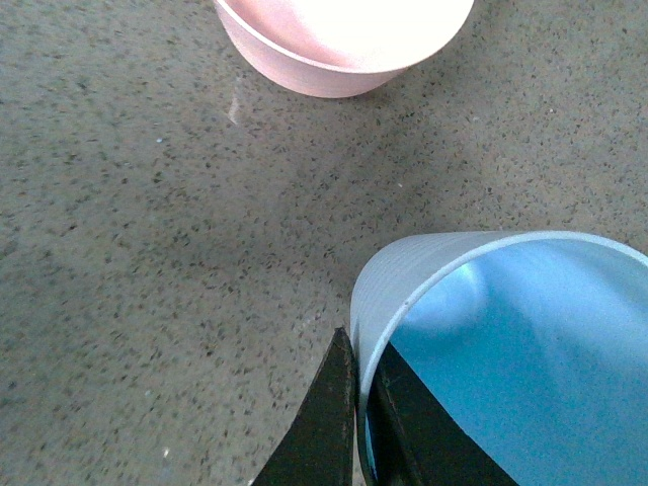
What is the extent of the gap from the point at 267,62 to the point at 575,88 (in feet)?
0.59

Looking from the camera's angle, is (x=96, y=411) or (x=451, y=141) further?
(x=451, y=141)

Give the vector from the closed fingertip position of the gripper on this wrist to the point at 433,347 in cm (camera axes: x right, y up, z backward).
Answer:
(3.7, -1.9, -6.5)

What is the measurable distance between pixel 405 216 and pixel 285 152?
0.211 ft

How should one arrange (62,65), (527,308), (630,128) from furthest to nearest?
1. (630,128)
2. (62,65)
3. (527,308)

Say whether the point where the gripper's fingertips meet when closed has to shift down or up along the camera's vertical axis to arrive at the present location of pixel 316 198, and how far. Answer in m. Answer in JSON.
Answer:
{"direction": "up", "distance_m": 0.045}

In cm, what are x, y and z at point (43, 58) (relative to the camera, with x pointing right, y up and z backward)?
(-11.6, 7.9, -16.5)

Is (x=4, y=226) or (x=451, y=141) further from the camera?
(x=451, y=141)

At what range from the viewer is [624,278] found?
0.09 meters

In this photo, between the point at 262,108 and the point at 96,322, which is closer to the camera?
the point at 96,322

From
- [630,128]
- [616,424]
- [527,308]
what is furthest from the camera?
[630,128]

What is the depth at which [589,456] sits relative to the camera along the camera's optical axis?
10.5 centimetres

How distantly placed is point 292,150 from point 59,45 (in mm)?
106

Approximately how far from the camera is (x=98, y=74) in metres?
0.17

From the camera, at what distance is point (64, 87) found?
16.6 centimetres

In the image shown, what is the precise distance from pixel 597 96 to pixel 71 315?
0.957 feet

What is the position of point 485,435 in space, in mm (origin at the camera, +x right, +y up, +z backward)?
(50, -58, -124)

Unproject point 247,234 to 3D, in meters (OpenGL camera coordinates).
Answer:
(-0.033, 0.006, -0.175)

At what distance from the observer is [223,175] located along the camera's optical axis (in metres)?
0.18

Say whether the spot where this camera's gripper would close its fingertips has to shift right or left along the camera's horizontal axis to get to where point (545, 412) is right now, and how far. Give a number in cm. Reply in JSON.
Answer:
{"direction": "right", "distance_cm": 5.9}

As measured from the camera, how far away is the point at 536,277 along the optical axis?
0.13 meters

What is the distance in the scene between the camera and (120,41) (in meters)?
0.17

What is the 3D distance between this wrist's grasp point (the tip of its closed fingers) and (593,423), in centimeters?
7.1

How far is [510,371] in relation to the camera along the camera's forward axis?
13.9 centimetres

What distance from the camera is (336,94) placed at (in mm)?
181

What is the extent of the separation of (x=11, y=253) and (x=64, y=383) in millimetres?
54

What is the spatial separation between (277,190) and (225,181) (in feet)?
0.08
